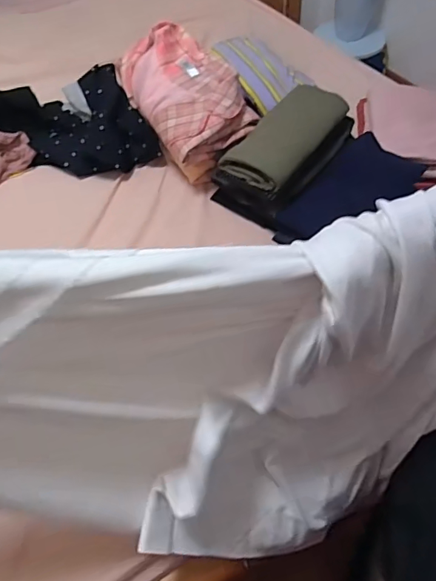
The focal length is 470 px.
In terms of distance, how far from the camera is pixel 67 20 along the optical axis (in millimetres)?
1481

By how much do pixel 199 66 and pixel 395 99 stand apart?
0.439 m

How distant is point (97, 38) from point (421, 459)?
144.1 centimetres

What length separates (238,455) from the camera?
61.2 cm

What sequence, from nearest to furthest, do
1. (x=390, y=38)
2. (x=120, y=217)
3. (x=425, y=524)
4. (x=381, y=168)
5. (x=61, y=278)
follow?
(x=61, y=278) → (x=425, y=524) → (x=381, y=168) → (x=120, y=217) → (x=390, y=38)

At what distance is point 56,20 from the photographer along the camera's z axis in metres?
1.485

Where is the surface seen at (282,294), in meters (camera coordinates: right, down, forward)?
(0.062, 0.002, 0.458)

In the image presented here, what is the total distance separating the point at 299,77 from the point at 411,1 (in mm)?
969

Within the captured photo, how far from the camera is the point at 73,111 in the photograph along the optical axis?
40.87 inches

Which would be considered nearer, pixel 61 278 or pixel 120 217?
pixel 61 278

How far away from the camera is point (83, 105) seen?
1.012 m

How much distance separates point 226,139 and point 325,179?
0.222 m

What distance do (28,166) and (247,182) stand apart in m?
0.521

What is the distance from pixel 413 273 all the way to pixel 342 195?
14.65 inches

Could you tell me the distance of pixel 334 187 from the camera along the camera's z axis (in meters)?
0.805

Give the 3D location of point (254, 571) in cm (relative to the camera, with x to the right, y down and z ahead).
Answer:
(7.5, 56.9, 104.4)

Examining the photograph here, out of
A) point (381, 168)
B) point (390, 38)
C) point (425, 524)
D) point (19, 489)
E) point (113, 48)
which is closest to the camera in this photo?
point (19, 489)

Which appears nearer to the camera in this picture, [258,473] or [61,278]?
[61,278]

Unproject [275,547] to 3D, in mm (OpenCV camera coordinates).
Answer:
(73, 322, 642)

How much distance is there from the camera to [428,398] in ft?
2.022

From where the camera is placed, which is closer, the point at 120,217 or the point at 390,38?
the point at 120,217

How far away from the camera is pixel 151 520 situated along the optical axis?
0.570 m

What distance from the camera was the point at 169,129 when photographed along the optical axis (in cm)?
88.2
